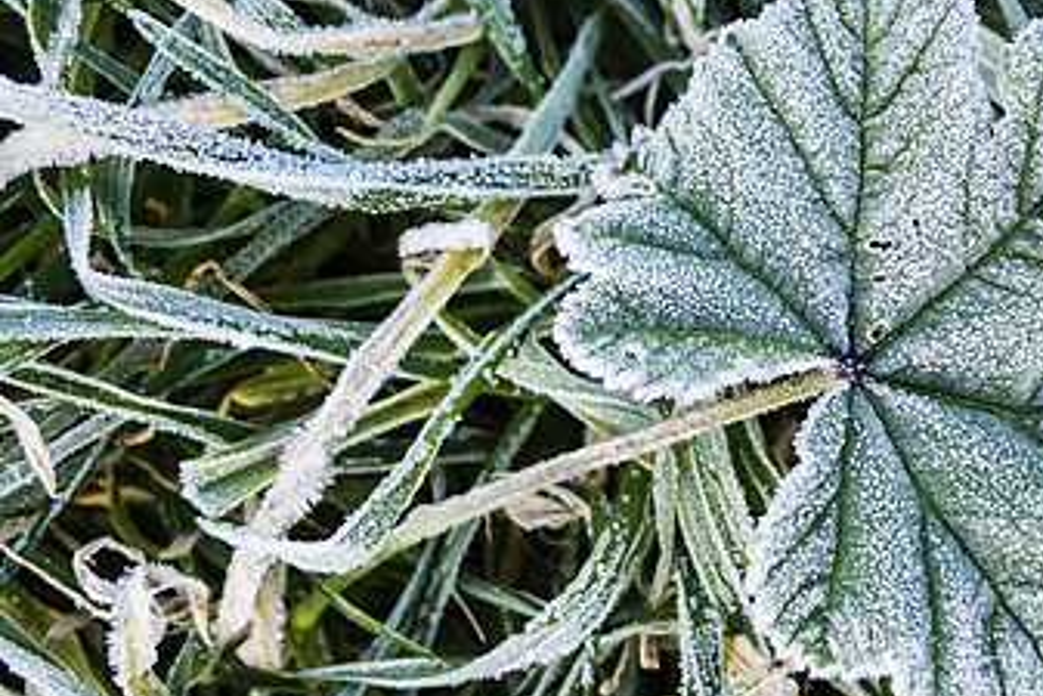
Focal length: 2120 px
> Depth of the plant stem @ <608, 456> from the viewer, in cm? Just the number.
20
